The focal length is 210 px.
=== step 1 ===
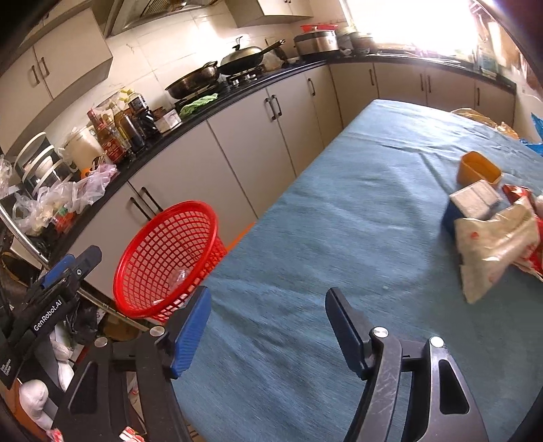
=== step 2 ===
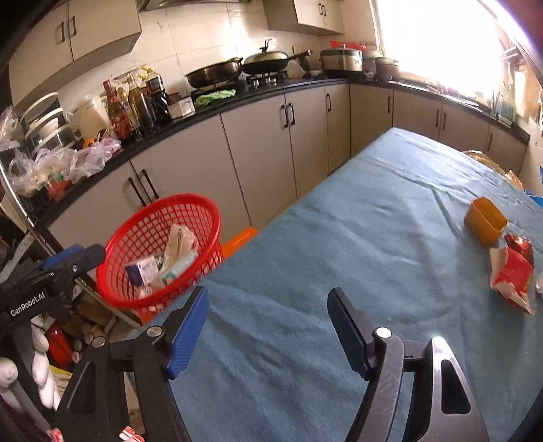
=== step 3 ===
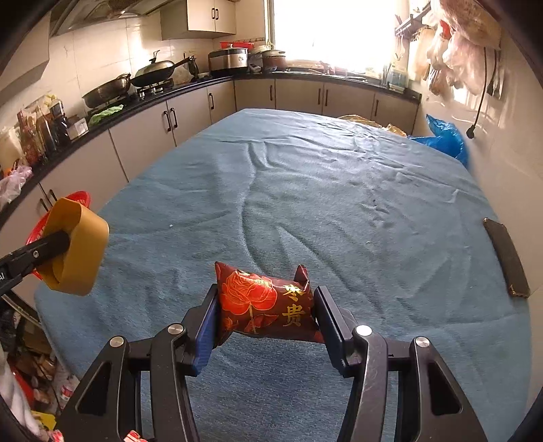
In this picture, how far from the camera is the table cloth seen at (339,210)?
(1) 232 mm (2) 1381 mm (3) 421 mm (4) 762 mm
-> 1
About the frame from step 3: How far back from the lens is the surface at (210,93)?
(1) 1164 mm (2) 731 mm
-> 1
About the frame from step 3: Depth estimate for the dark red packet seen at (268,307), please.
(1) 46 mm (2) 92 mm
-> 2
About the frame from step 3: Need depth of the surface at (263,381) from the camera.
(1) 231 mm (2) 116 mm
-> 2
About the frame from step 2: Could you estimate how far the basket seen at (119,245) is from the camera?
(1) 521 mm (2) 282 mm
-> 2
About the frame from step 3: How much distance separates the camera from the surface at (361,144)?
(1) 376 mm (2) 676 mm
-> 1
